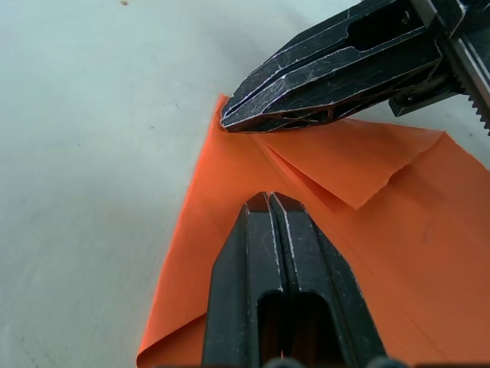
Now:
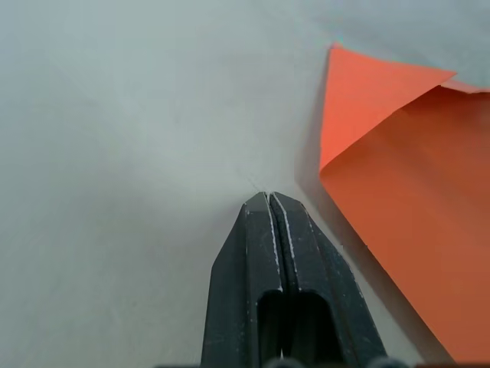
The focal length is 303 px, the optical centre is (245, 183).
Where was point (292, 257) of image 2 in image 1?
on the gripper
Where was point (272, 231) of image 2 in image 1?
on the gripper
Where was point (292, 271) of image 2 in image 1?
on the gripper
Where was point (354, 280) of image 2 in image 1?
on the gripper
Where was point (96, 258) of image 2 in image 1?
out of view
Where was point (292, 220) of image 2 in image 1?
on the gripper
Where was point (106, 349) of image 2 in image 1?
out of view
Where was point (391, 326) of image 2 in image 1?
out of view
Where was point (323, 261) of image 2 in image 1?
on the gripper
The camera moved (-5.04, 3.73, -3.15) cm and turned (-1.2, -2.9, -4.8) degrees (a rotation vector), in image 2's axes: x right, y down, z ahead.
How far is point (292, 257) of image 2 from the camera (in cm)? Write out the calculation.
In image 1: it moves with the camera, so can't triangulate
Depth by eye ≈ 6.3 cm
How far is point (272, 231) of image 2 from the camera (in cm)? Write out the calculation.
In image 1: it moves with the camera, so can't triangulate
Depth by eye ≈ 7.0 cm
